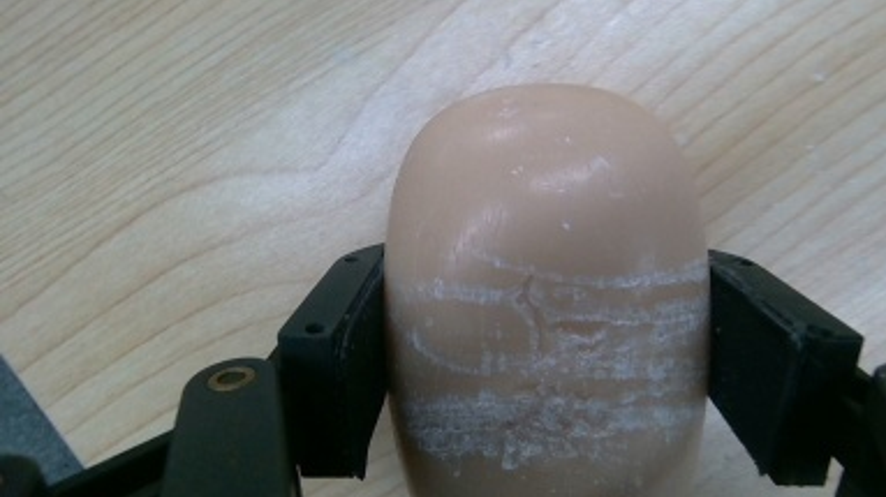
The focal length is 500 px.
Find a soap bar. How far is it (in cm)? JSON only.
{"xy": [547, 257], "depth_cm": 6.7}
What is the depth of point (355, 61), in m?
0.107
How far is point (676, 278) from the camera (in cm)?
7.1
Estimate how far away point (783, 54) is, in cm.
10.2
